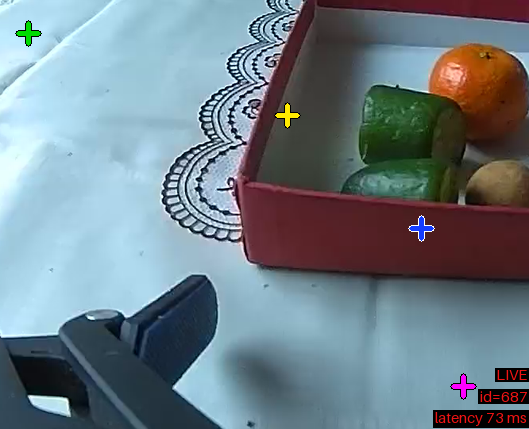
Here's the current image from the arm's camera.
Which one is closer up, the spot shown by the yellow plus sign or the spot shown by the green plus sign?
the spot shown by the yellow plus sign
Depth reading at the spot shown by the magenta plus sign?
about 15.4 cm
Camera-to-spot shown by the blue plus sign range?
about 16.8 cm
